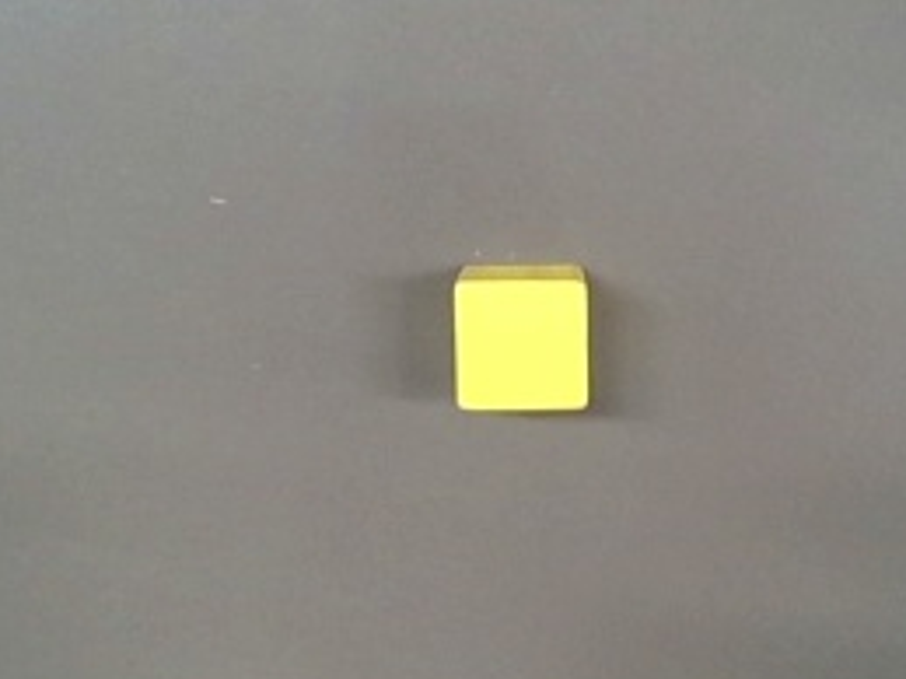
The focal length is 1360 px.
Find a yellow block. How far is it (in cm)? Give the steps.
Position in the image: (515, 316)
Edge pixels: (522, 267), (522, 411)
Apparent span = 411 - 267 = 144 px
True span ~ 5.4 cm
Depth = focal length * true span / apparent span = 1360 * 5.4 / 144 = 51.0 cm
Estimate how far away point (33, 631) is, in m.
0.59
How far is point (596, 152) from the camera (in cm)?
54.6
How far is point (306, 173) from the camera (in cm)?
55.1
